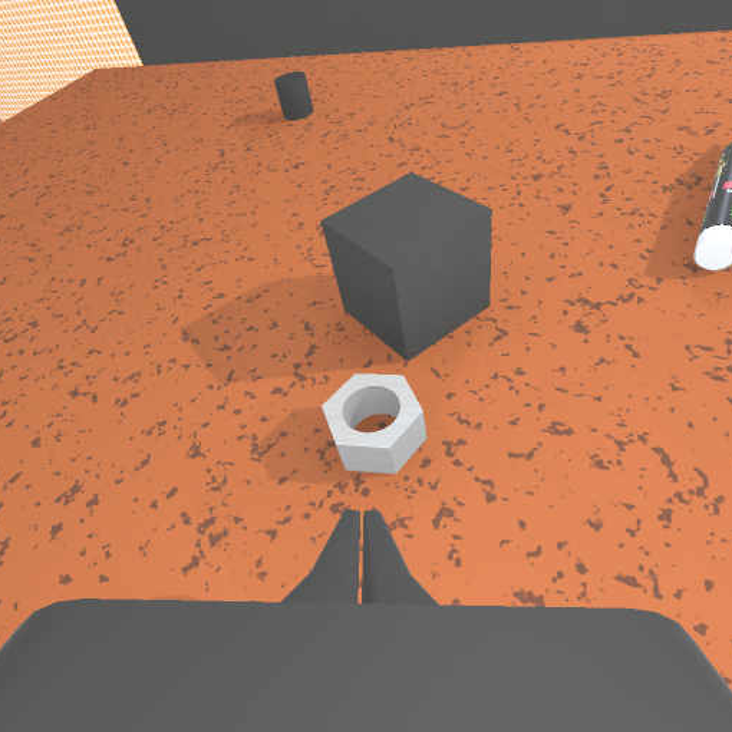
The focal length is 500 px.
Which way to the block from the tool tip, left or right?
right
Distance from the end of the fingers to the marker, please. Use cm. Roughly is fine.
22 cm
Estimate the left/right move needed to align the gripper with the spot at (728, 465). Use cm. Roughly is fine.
right: 12 cm
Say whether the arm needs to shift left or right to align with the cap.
left
